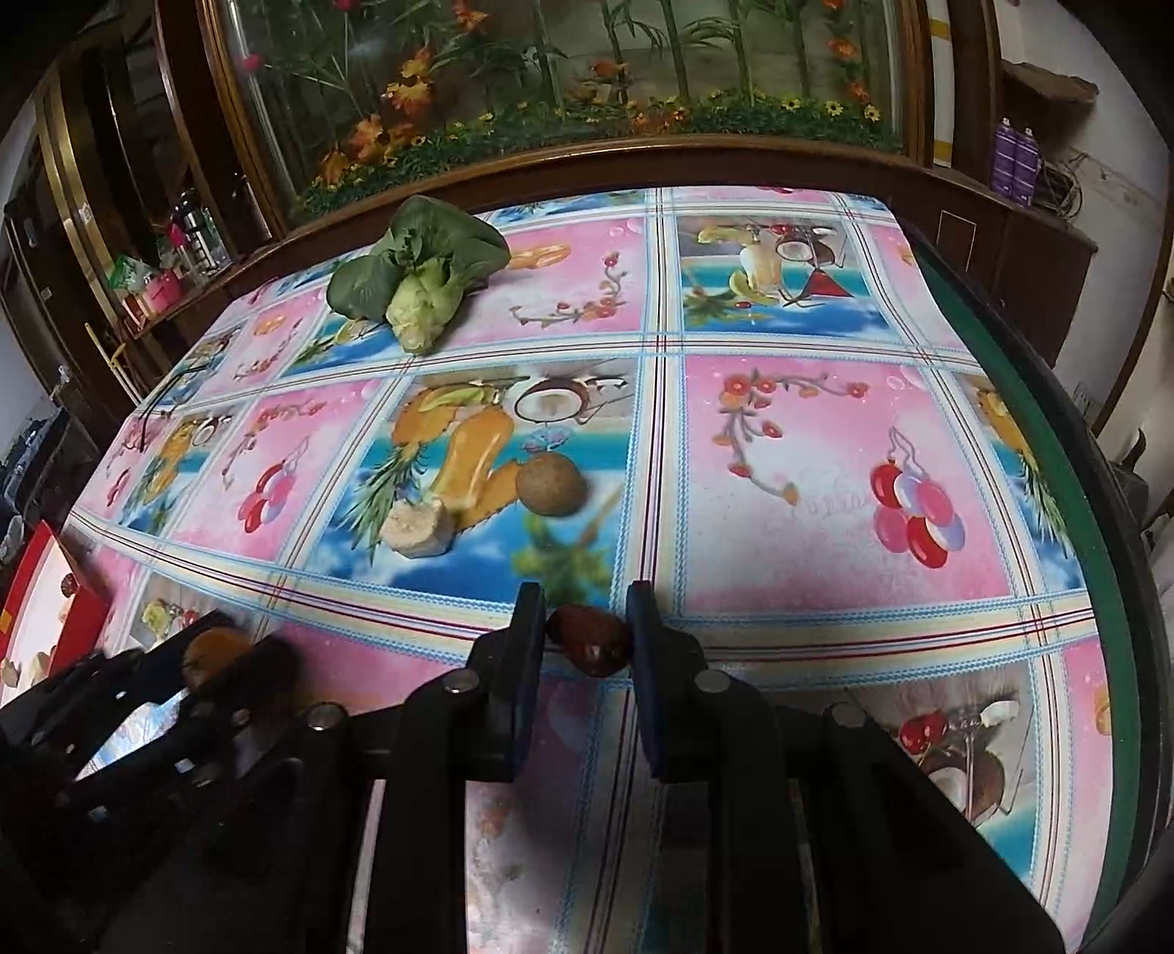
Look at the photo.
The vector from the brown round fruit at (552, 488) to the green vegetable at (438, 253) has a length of 19.1 cm.
